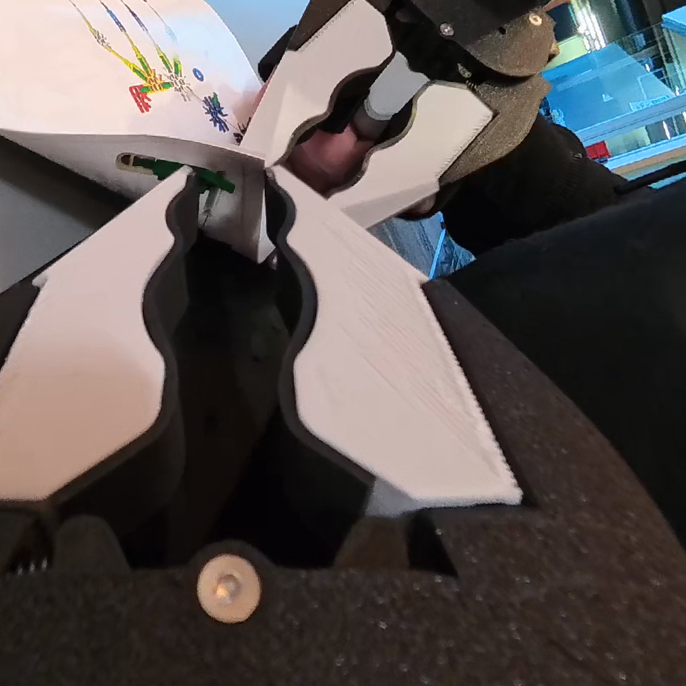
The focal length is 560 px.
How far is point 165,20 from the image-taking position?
0.220m

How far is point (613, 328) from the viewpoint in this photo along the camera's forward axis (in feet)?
0.729

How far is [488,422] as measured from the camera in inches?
3.11

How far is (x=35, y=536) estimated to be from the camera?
6.0 centimetres

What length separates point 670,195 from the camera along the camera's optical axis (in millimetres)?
261

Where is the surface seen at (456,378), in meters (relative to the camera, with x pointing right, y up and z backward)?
(0.014, -0.003, -0.084)

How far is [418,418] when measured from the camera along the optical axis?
7.8cm

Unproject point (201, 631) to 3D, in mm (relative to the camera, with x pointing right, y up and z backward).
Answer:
(-13, -24, -53)

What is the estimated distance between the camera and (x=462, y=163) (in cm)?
19.3

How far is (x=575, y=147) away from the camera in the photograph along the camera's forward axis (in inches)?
15.18

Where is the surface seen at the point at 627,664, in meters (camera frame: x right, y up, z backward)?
(0.024, -0.027, -0.062)

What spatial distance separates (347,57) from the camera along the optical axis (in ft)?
0.601
